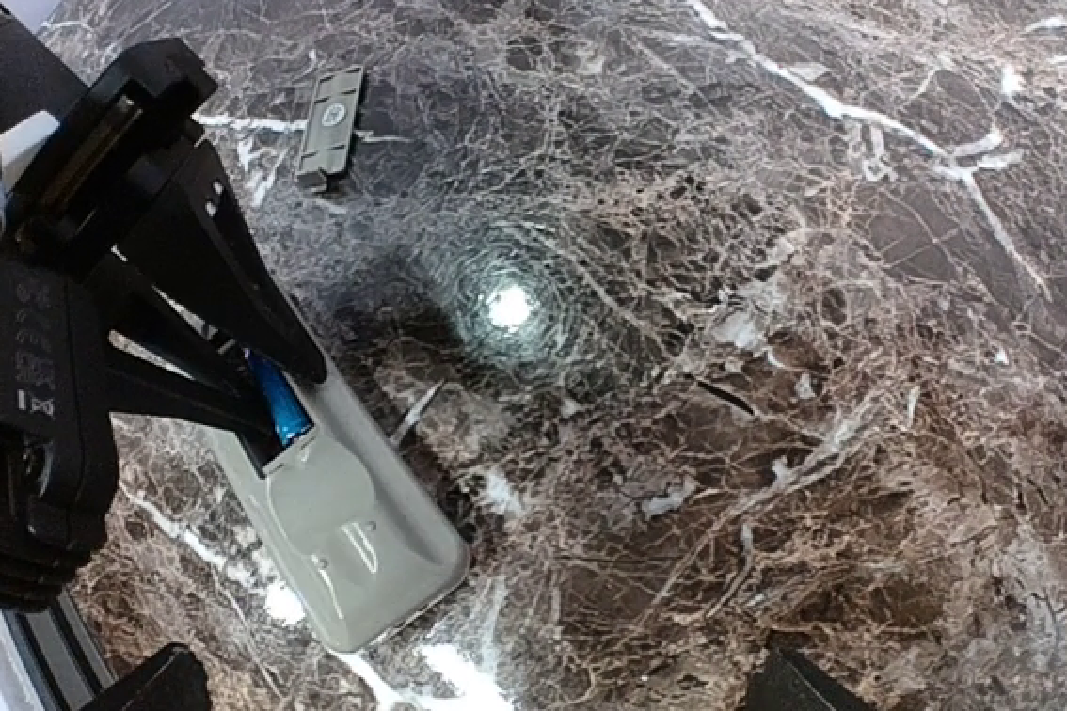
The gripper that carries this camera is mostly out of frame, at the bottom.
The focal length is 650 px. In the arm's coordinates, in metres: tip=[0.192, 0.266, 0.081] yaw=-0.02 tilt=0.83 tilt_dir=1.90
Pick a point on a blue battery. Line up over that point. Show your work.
Blue battery: pixel (290, 416)
Spot straight below the gripper: (580, 642)
Error right in the picture ≈ -0.079 m
Error up in the picture ≈ 0.063 m
Picture right, in the arm's axes = (cos(yaw), sin(yaw)) = (cos(-0.02), sin(-0.02)) = (1.000, -0.020)
Picture up, in the arm's axes = (-sin(yaw), cos(yaw)) = (0.020, 1.000)
Move = error right × picture right + error up × picture up = -0.079 × (1.000, -0.020) + 0.063 × (0.020, 1.000) = (-0.078, 0.065) m
New position = tip + move = (0.192, 0.266) + (-0.078, 0.065) = (0.114, 0.331) m
Length of the move = √((-0.078)² + 0.065²) = 0.102 m
Lined up already (within 0.02 m)? 0.102 ≥ 0.02, so no
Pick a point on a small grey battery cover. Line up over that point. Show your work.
Small grey battery cover: pixel (322, 158)
Spot straight below the gripper: (580, 642)
Error right in the picture ≈ -0.093 m
Error up in the picture ≈ 0.173 m
Picture right, in the arm's axes = (cos(yaw), sin(yaw)) = (cos(-0.02), sin(-0.02)) = (1.000, -0.020)
Picture up, in the arm's axes = (-sin(yaw), cos(yaw)) = (0.020, 1.000)
Move = error right × picture right + error up × picture up = -0.093 × (1.000, -0.020) + 0.173 × (0.020, 1.000) = (-0.090, 0.175) m
New position = tip + move = (0.192, 0.266) + (-0.090, 0.175) = (0.102, 0.441) m
Length of the move = √((-0.090)² + 0.175²) = 0.197 m
Lined up already (within 0.02 m)? 0.197 ≥ 0.02, so no
